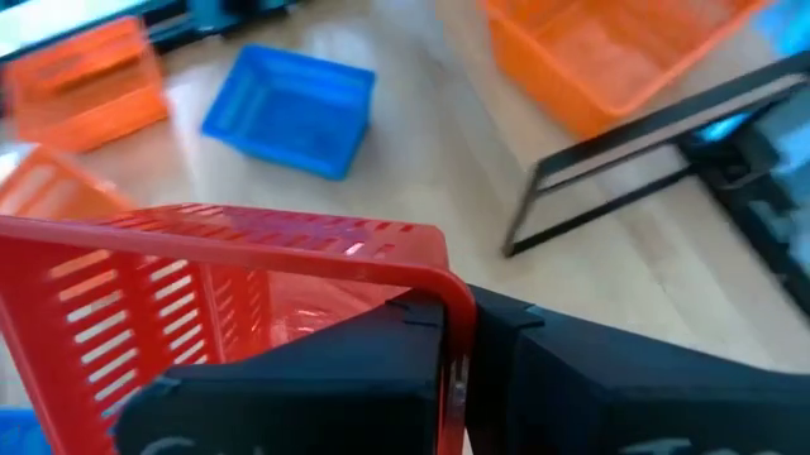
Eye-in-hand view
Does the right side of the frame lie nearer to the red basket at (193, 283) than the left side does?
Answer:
no
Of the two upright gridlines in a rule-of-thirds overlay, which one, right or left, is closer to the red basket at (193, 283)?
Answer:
left
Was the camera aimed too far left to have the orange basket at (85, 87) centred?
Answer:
no
